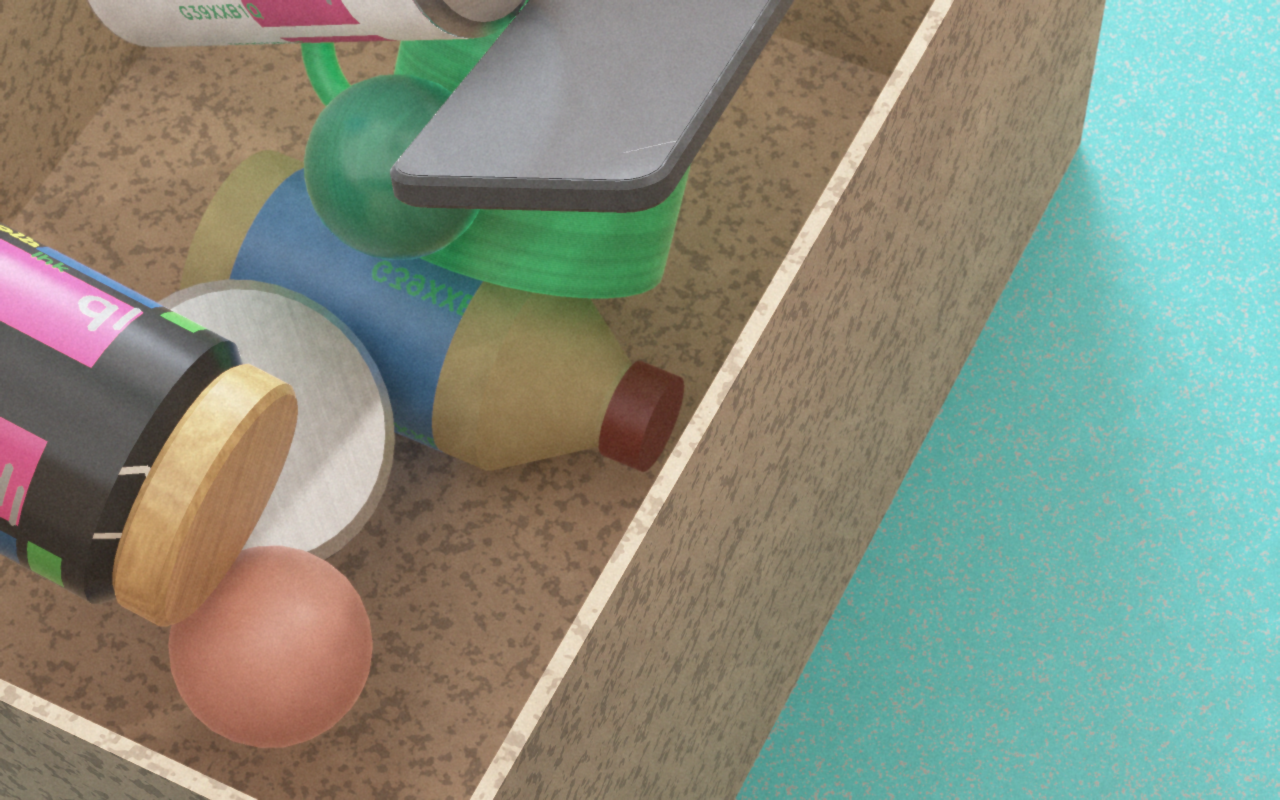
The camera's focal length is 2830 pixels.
The ball at pixel [273, 649] is at a depth of 72.6 centimeters.
Judging by eye, the bottle at pixel [445, 335] is 80.9 centimeters from the camera.
The z-distance from the camera to the jar at pixel [126, 438] is 67.7 centimeters.
Out of the point at [68, 575] and the point at [448, 555], the one further from the camera is the point at [448, 555].
